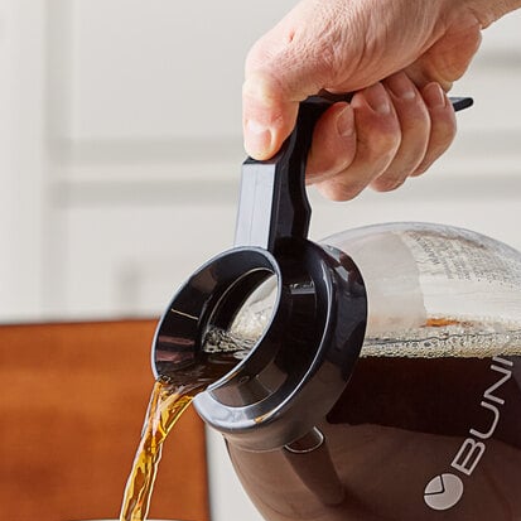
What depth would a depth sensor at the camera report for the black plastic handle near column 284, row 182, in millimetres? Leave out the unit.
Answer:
955
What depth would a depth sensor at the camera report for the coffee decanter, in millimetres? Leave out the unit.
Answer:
928
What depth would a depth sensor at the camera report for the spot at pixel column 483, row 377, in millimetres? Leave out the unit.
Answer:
952
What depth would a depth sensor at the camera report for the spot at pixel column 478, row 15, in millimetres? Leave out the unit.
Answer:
1230
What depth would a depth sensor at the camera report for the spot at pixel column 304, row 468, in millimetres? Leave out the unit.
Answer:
933
